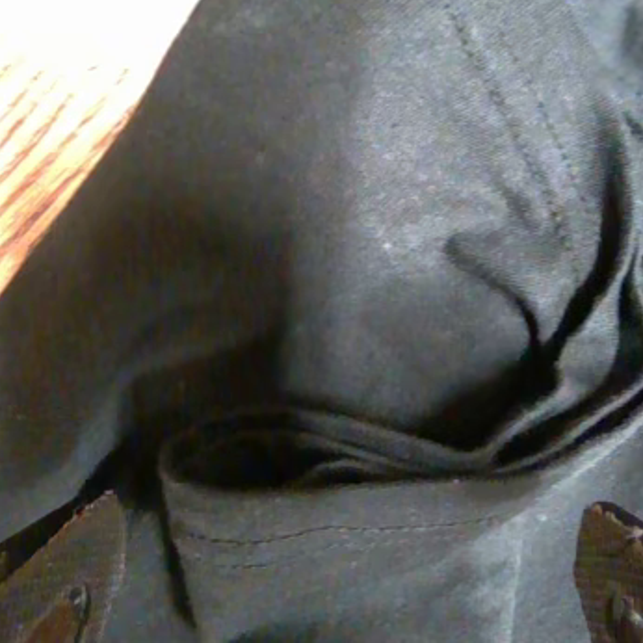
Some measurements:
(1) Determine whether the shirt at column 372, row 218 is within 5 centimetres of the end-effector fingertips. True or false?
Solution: False.
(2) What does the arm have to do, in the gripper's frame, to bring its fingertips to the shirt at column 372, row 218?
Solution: Right by 0.5 centimetres; up by 3.2 centimetres; forward by 5.7 centimetres.
